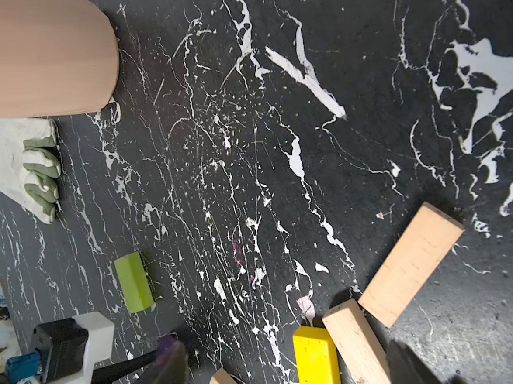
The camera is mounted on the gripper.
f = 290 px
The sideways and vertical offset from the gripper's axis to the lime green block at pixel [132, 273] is 177 mm to the left and 134 mm down.
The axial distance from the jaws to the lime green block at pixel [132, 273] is 190 mm.
